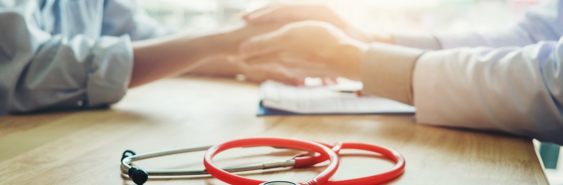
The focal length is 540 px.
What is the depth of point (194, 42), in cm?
96.7
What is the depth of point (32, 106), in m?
0.81
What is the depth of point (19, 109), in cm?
79.9
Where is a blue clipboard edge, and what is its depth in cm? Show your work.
Location: (282, 113)
Endpoints: (257, 112), (413, 113)
Size in pixels = √((413 - 257)² + (113 - 112)²) = 156 px
Physical size ≈ 24.0 cm
Distance = focal length · physical size / size in pixels = 540 · 24.0 / 156 = 83.1 cm
